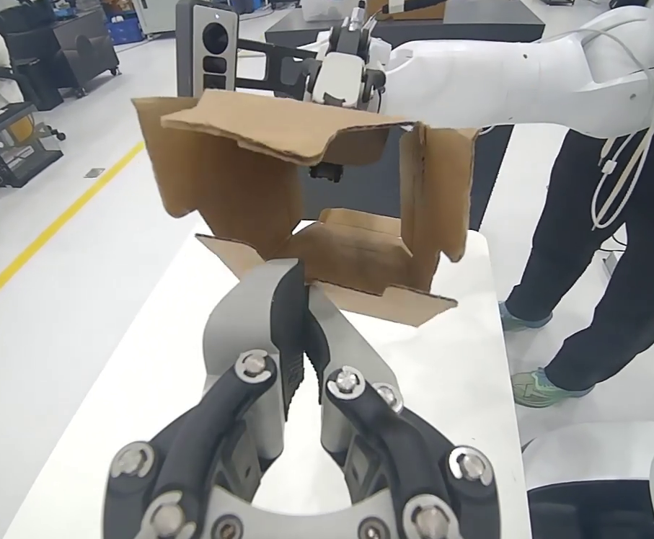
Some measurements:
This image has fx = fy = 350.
<question>Find the real distance, not the image one, between the spot at (478, 286) and the spot at (650, 61). Measure in meters. Roughly is fine.</question>
<answer>0.35</answer>
<question>Which is nearer to the camera, would you say: the spot at (228, 189) or the spot at (42, 313)?</question>
<answer>spot at (228, 189)</answer>
<question>Identify the one closer to the camera: the spot at (478, 286) or the spot at (42, 156).</question>
<answer>spot at (478, 286)</answer>
<question>Which of the spot at (503, 412) and the spot at (650, 61) is the camera farther from?</question>
<answer>spot at (503, 412)</answer>
<question>Estimate the distance from the camera to the spot at (123, 360). Measure in meters. Roughly is fine.</question>
<answer>0.51</answer>
